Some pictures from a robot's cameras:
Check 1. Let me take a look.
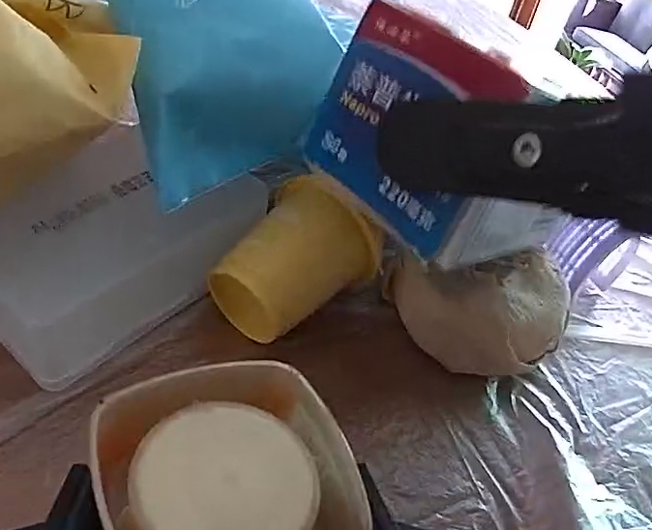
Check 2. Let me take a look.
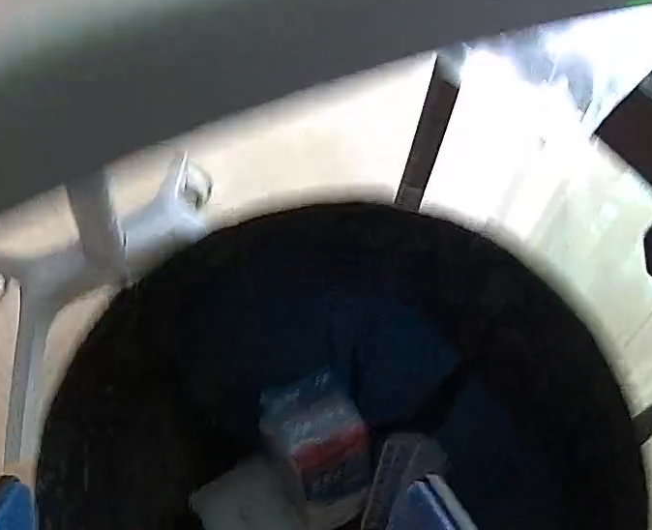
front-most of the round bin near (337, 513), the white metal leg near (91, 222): round bin
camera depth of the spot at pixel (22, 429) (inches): 28.2
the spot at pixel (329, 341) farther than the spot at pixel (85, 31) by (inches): 7.9
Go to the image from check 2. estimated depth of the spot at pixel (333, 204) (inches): 9.1
